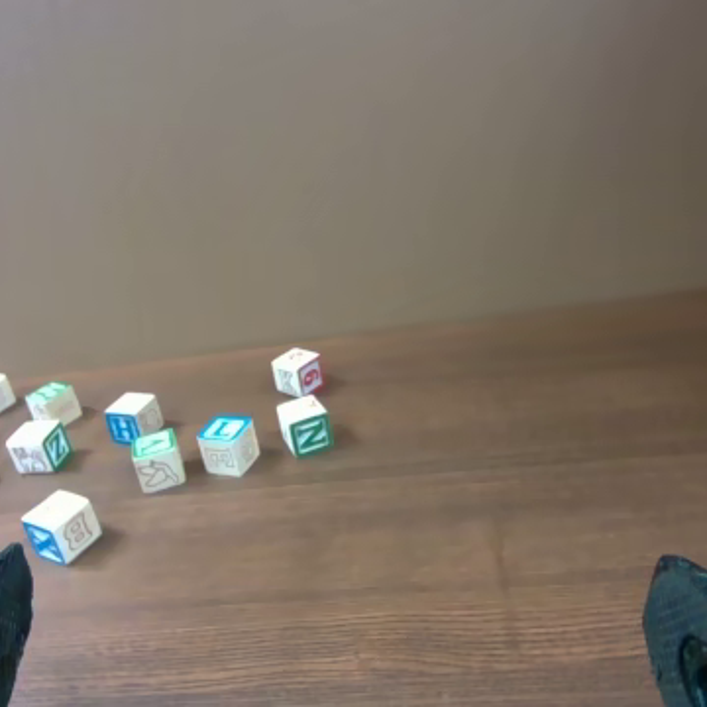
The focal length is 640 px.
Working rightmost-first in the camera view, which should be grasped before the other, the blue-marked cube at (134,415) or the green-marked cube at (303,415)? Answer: The green-marked cube.
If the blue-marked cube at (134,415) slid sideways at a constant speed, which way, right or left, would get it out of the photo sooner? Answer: Left.
